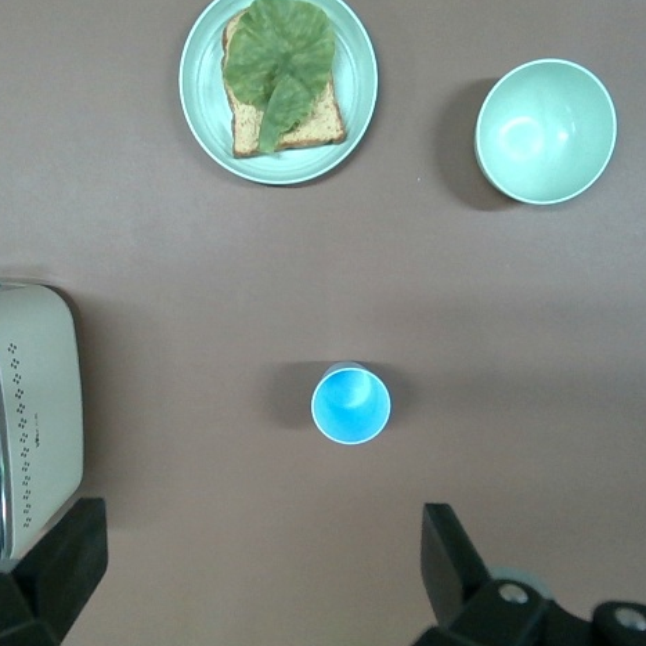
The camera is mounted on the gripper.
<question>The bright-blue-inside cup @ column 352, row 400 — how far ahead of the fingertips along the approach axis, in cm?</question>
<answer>About 42.9cm</answer>
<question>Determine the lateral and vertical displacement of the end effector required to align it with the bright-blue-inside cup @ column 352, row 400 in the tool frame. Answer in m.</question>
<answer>Right: 0.068m, down: 0.054m</answer>
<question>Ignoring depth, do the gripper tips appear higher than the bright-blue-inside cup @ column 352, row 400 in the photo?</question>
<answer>No</answer>
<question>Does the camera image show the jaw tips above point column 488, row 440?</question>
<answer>No</answer>
